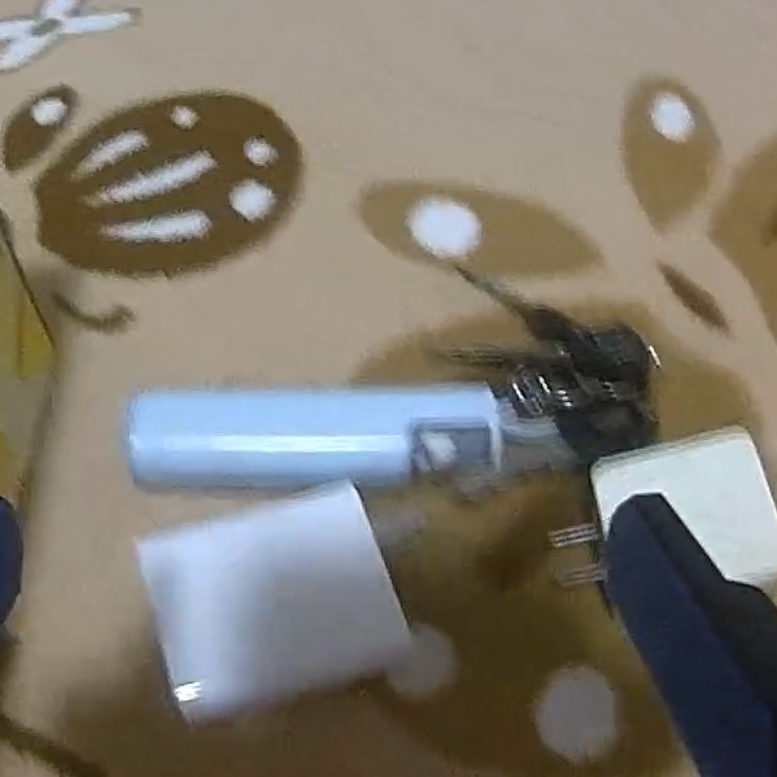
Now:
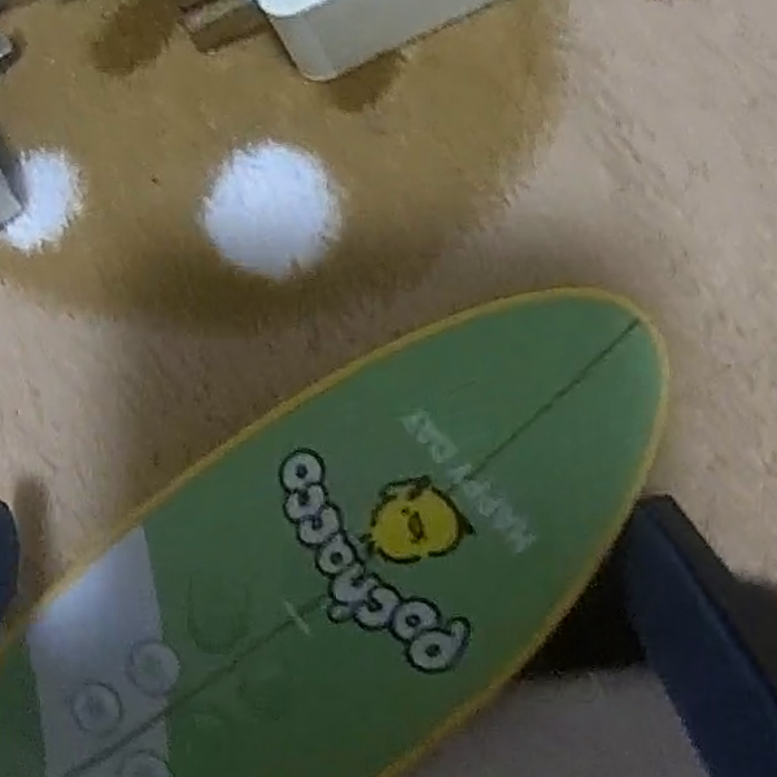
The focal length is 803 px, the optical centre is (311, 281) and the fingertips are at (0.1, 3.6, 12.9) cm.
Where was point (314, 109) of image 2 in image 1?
[620, 650]
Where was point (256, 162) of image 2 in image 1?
[575, 677]
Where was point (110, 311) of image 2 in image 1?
[455, 751]
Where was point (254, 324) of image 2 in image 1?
out of view
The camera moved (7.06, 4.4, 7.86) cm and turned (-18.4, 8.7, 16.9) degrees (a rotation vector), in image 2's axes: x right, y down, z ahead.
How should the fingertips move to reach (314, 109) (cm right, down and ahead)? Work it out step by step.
In image 1: (620, 650)
Lens distortion: too large to triangulate
Estimated depth ≈ 14.9 cm
Right of the camera = (x − centre x) × depth ÷ focal length = (314 − 311) × 14.9 ÷ 803 = 0.1 cm
Down from the camera = (y − centre y) × depth ÷ focal length = (109 − 281) × 14.9 ÷ 803 = -3.2 cm
From the fingertips = (right, down, depth) − fingertips = (0.1, -3.2, 14.9) − (0.1, 3.6, 12.9) = (0.0, -6.8, 2.0) cm
Would the fingertips close on that exact spot? no
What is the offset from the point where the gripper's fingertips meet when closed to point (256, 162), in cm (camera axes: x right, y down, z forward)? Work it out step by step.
In image 1: (575, 677)
Lens distortion: too large to triangulate
Estimated depth ≈ 14.7 cm
Right of the camera = (x − centre x) × depth ÷ focal length = (256 − 311) × 14.7 ÷ 803 = -1.0 cm
Down from the camera = (y − centre y) × depth ÷ focal length = (162 − 281) × 14.7 ÷ 803 = -2.2 cm
From the fingertips = (right, down, depth) − fingertips = (-1.0, -2.2, 14.7) − (0.1, 3.6, 12.9) = (-1.1, -5.8, 1.8) cm
Would the fingertips close on that exact spot? no
